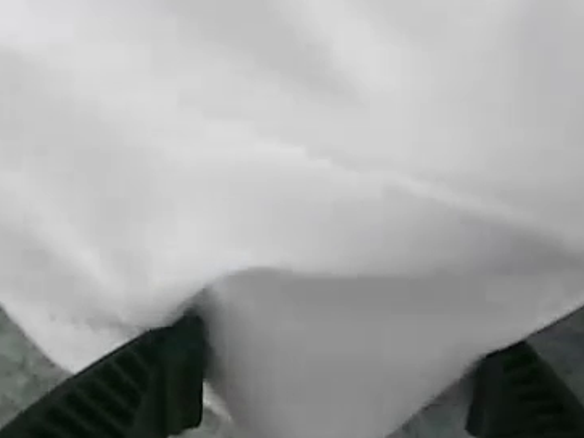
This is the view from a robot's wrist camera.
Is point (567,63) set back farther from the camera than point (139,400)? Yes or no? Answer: Yes.
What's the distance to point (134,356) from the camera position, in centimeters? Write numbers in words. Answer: Eleven centimetres.
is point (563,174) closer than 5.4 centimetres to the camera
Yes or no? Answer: No.
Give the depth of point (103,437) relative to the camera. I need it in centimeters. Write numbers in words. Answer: Ten centimetres.
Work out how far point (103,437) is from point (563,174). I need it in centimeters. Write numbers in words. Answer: Nine centimetres.
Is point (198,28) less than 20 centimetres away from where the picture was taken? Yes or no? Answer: Yes.
